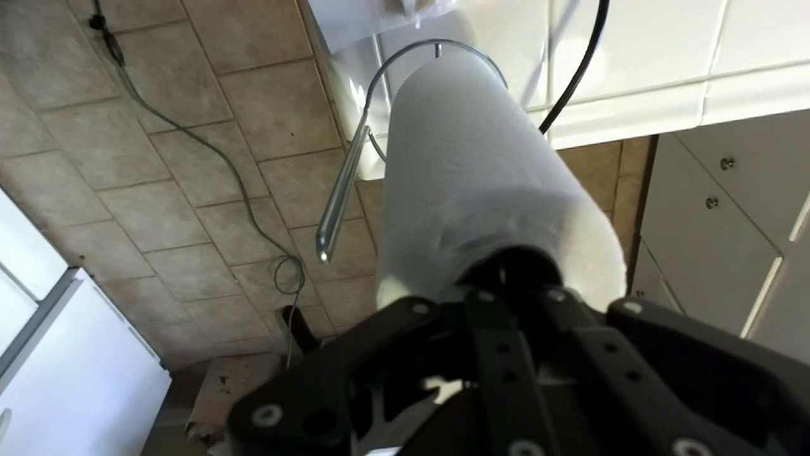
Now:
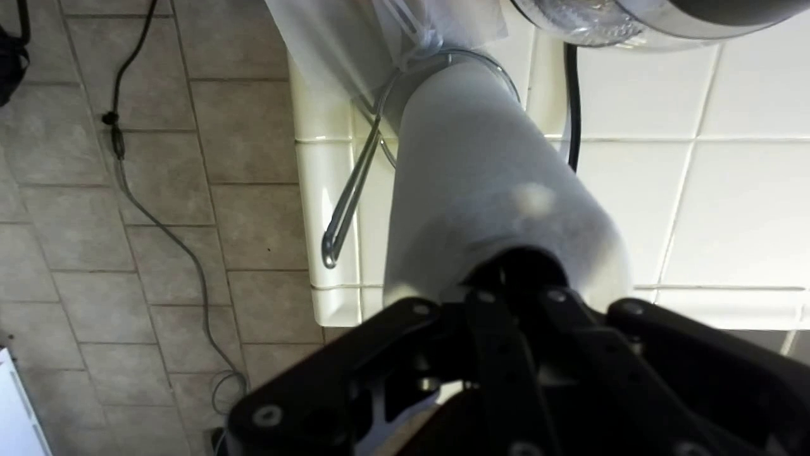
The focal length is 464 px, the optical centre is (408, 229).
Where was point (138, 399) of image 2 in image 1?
[210, 292]
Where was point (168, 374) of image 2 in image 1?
[229, 267]
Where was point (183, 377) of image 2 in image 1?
[244, 267]
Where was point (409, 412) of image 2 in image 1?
on the gripper
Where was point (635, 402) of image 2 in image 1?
on the gripper
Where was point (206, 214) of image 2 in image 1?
[222, 108]
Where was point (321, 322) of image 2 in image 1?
[364, 176]
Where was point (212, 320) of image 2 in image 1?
[256, 213]
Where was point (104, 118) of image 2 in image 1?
[91, 23]
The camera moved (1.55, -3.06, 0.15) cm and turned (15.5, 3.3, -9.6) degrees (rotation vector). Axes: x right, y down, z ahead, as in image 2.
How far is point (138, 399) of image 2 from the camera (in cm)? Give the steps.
Match in image 1: (210, 292)
Lens distortion: small
Without the rotation = (210, 292) rotated by (-15.5, -3.3, 9.6) degrees = (143, 390)
Disparity in y = 390 - 399 = -9 px, too small to triangulate
Estimated depth ≈ 181.8 cm
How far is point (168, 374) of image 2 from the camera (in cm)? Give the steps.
Match in image 1: (229, 267)
Lens distortion: small
Without the rotation = (229, 267) rotated by (-15.5, -3.3, 9.6) degrees = (172, 365)
Disparity in y = 365 - 374 = -9 px, too small to triangulate
Estimated depth ≈ 175.8 cm
